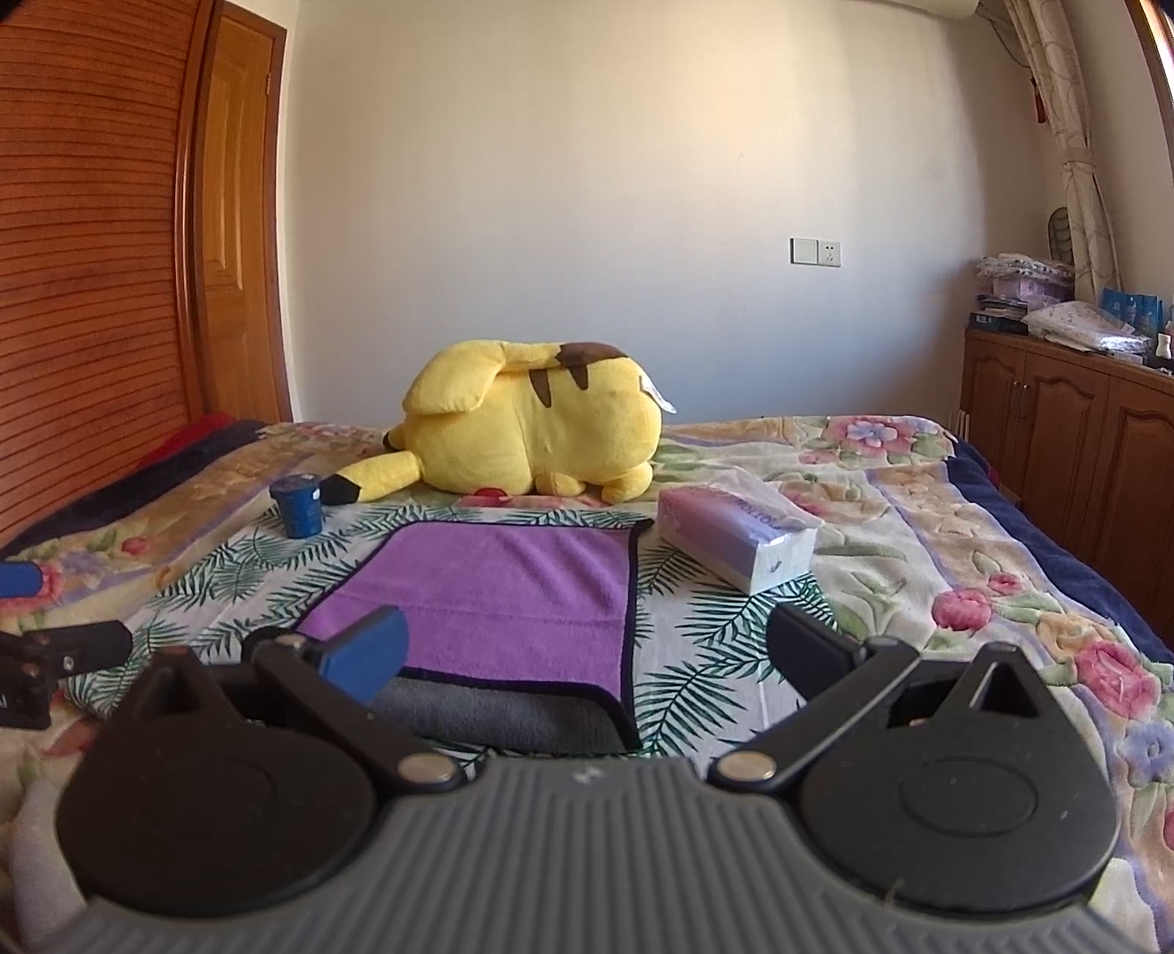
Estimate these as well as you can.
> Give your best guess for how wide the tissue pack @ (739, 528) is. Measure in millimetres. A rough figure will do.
96 millimeters
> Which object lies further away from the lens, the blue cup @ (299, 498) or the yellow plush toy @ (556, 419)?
The yellow plush toy
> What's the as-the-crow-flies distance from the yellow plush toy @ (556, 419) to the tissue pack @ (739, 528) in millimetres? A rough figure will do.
340 millimeters
